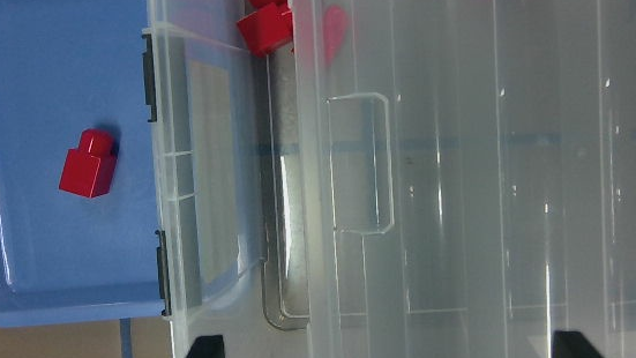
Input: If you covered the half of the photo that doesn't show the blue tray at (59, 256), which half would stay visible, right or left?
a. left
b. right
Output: a
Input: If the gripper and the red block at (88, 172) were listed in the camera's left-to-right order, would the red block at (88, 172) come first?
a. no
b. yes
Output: b
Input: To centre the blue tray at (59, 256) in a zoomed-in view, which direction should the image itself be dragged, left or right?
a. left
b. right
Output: b
